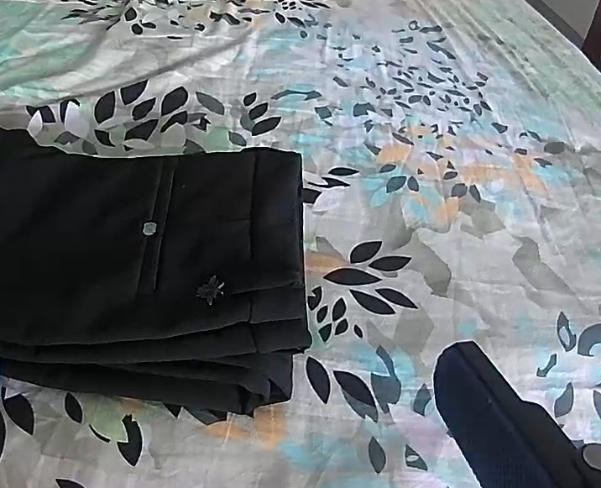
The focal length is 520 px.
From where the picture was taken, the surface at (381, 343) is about 15.0 in away.
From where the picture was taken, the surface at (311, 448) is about 12.4 in away.
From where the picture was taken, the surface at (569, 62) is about 33.8 in away.
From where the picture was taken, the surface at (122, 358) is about 11.7 in away.
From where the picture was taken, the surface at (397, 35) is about 30.5 in away.
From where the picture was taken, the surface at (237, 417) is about 12.7 in away.
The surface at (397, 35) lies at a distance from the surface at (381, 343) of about 22.5 in.
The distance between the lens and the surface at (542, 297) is 17.6 in.
